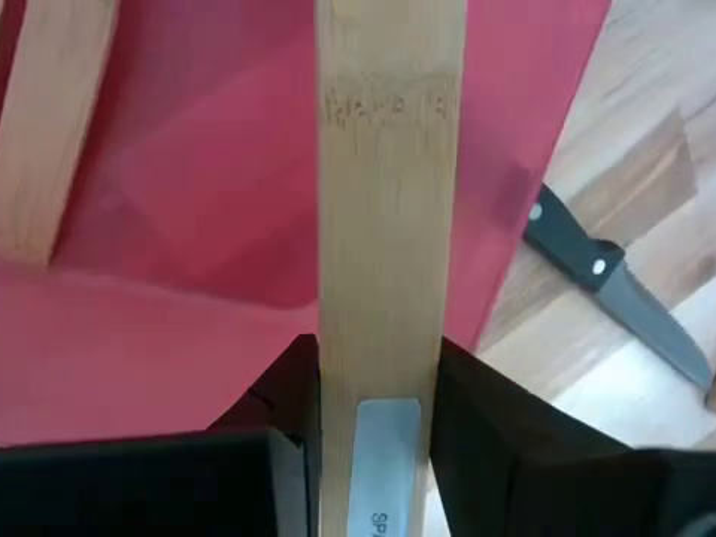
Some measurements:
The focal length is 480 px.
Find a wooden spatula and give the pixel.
(391,209)
